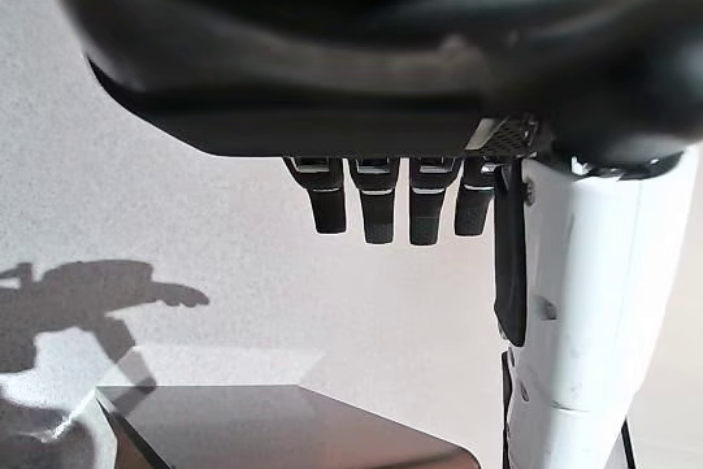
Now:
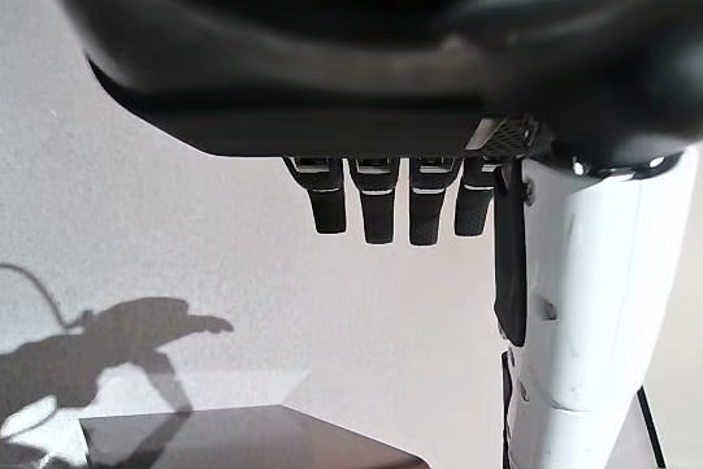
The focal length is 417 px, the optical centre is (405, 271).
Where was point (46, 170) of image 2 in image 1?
[62, 118]
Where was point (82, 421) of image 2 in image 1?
[92, 391]
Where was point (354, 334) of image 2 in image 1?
[363, 319]
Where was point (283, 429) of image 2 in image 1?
[308, 411]
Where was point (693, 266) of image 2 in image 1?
[681, 278]
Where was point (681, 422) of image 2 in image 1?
[655, 427]
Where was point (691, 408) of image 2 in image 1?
[666, 414]
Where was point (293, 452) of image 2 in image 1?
[332, 436]
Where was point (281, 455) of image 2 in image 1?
[321, 438]
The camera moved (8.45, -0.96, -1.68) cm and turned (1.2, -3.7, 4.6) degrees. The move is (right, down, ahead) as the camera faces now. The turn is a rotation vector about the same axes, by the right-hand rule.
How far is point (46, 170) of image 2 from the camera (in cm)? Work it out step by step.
Same point in image 1: (62, 118)
Lens distortion: small
Corrected for the turn = (62, 118) rotated by (-1.2, 3.7, -4.6) degrees = (97, 160)
Shift in x = 97 - 46 = 51 px
Pixels from centre = 97 - 405 = -308 px
Depth = (focal length * move right - pixels from centre * move ahead) / shift = (417 * 8.45 - (-308) * (-1.68)) / 51 = (3523.65 - 517.44) / 51 = 3006.21 / 51 = 58.9 cm
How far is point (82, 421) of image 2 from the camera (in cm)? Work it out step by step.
Same point in image 1: (92, 391)
Lens distortion: small
Corrected for the turn = (92, 391) rotated by (-1.2, 3.7, -4.6) degrees = (141, 418)
Shift in x = 141 - 82 = 59 px
Pixels from centre = 141 - 405 = -264 px
Depth = (focal length * move right - pixels from centre * move ahead) / shift = (417 * 8.45 - (-264) * (-1.68)) / 59 = (3523.65 - 443.52) / 59 = 3080.13 / 59 = 52.2 cm
